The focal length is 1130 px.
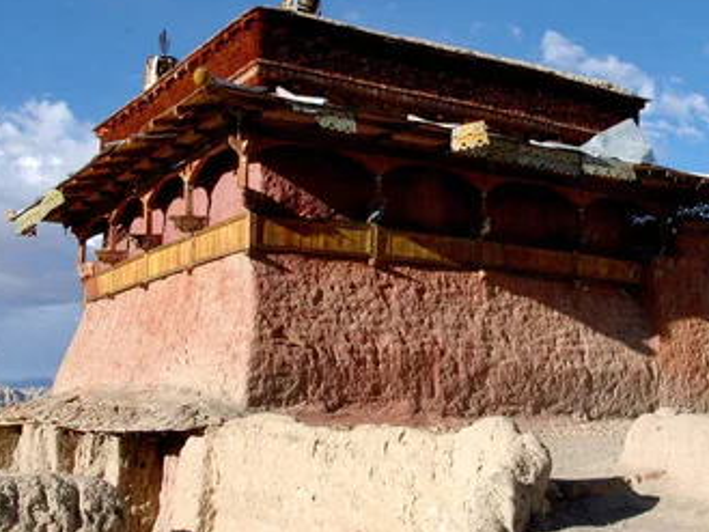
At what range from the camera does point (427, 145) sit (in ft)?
47.8

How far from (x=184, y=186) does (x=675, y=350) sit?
25.2ft

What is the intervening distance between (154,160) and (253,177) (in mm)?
2474

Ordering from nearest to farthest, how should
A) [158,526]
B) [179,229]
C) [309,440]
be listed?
1. [309,440]
2. [158,526]
3. [179,229]

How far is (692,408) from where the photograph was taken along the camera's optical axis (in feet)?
55.0

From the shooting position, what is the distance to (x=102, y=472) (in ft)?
45.5

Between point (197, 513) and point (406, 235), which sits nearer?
point (197, 513)

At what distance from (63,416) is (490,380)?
217 inches

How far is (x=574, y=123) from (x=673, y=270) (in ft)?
10.3

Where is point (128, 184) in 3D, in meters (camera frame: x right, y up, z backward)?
(-3.46, 1.25, -17.68)

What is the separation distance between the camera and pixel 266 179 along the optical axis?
563 inches

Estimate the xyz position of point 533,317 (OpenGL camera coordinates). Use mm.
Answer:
(2497, -721, -15678)

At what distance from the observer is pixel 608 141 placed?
17.0 meters

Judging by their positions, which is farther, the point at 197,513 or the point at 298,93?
the point at 298,93

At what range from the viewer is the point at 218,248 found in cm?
1476

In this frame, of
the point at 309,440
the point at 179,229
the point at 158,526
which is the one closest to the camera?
the point at 309,440

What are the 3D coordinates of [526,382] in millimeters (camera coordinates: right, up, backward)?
(2344, -1582, -15253)

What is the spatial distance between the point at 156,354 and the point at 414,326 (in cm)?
378

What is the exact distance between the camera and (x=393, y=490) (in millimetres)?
8683

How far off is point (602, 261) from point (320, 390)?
5.16m

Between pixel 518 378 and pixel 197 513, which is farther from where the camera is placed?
pixel 518 378

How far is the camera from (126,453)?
527 inches

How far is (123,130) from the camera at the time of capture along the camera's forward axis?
21.0 m
